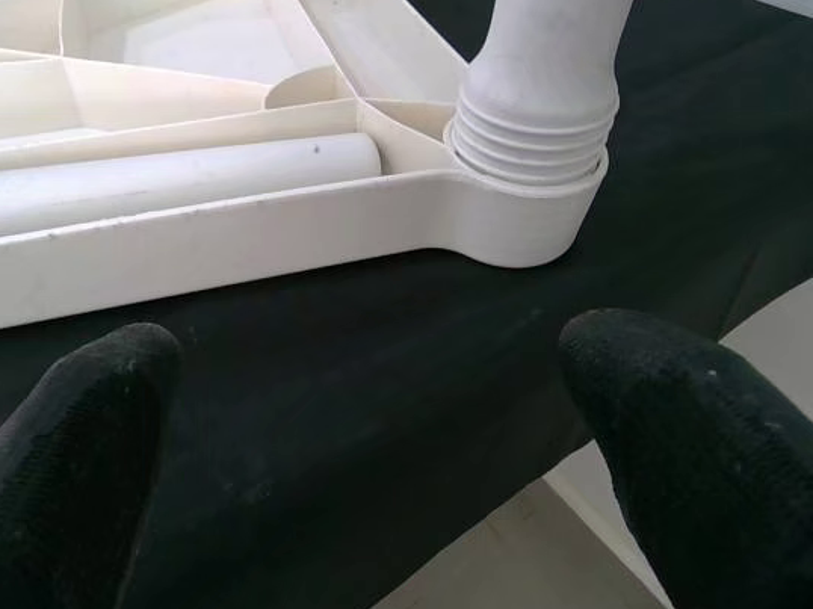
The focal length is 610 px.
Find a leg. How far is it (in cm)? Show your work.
Pixel: (541, 98)
Edges: (492, 17), (615, 51)
Size in pixels = √((615 - 492)² + (51 - 17)²) = 128 px
Physical size ≈ 3.5 cm
Distance = focal length × physical size / size in pixels = 610 × 3.5 / 128 = 16.7 cm
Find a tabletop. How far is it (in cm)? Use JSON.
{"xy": [224, 221], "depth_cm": 17.3}
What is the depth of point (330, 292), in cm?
20.1
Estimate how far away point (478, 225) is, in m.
0.196
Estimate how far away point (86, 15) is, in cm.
30.4
